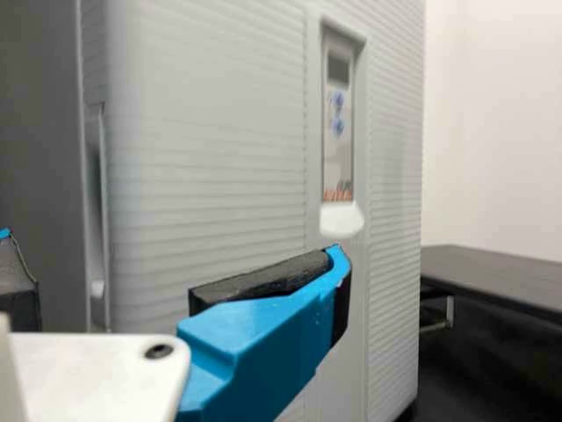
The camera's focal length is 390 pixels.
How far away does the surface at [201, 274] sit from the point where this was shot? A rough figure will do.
20 centimeters.
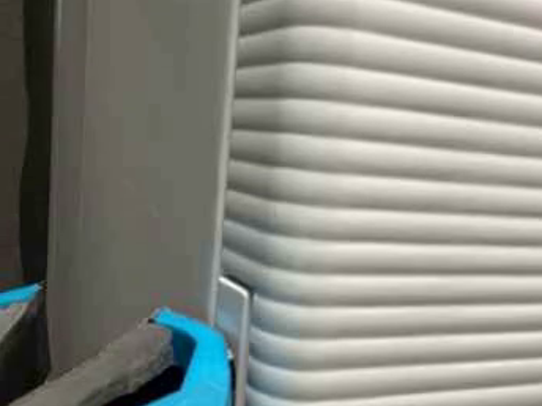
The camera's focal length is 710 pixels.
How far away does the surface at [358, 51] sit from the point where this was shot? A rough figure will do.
14 centimeters.
